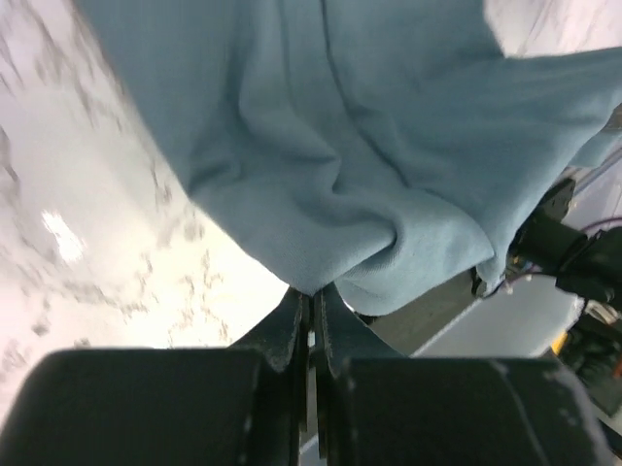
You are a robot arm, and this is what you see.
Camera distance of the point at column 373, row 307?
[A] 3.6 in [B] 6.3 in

[B]

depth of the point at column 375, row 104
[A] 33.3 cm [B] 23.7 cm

[B]

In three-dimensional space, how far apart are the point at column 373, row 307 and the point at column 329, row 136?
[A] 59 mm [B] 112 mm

[B]

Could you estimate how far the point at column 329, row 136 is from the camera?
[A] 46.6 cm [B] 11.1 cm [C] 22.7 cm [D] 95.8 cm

[C]

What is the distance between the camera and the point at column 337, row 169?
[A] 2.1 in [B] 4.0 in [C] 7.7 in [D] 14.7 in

[C]

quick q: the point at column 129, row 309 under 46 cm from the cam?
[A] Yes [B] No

[A]

